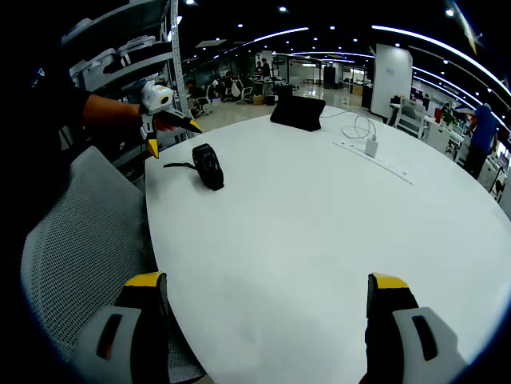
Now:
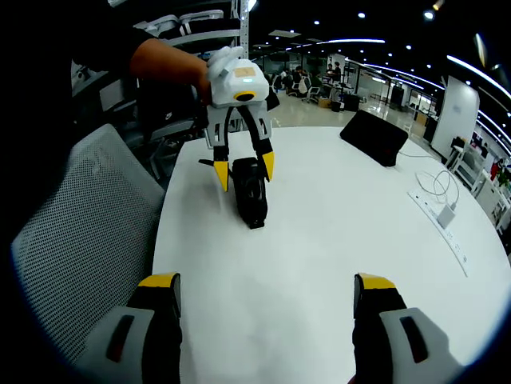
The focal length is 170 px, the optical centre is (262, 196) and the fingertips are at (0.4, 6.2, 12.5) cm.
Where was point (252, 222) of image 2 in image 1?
[213, 187]
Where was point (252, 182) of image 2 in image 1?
[208, 156]
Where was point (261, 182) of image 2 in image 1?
[214, 156]
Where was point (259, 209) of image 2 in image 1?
[218, 176]
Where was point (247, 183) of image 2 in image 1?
[205, 158]
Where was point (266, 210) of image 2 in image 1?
[222, 177]
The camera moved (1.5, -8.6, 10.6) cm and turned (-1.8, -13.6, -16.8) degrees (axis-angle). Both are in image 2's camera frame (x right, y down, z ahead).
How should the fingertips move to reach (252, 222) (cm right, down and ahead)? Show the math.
Same point in image 1: (213, 187)
Lens distortion: small
With the camera's turn undone = (213, 187) rotated by (1.8, 13.6, 16.8) degrees = (259, 175)
Disparity in y = 175 - 222 = -47 px
Pixels from centre = 175 - 196 = -21 px
Depth = (focal length * move down - pixels from centre * move ahead) / disparity = (170 * (-8.6) - (-21) * 10.6) / (-47) = (-1462 - (-222.6)) / (-47) = -1239.4 / (-47) = 26.4 cm
Right of the camera = (x - centre x) * depth / focal length = (252 - 262) * 26.4 / 170 = -1.6 cm
Down from the camera = (y - centre y) * depth / focal length = (222 - 196) * 26.4 / 170 = 4.0 cm
Offset = (right, down, depth) - fingertips = (-1.6, 4.0, 26.4) - (0.4, 6.2, 12.5) = (-2.0, -2.2, 13.9) cm
Between the fingers? no
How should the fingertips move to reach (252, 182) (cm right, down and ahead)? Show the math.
Same point in image 1: (208, 156)
Lens distortion: too large to triangulate
Depth by eye ≈ 23.6 cm
Right of the camera ≈ -1.3 cm
Down from the camera ≈ -2.1 cm
Offset = (right, down, depth) - fingertips = (-1.3, -2.1, 23.6) - (0.4, 6.2, 12.5) = (-1.7, -8.3, 11.1) cm
Between the fingers? no
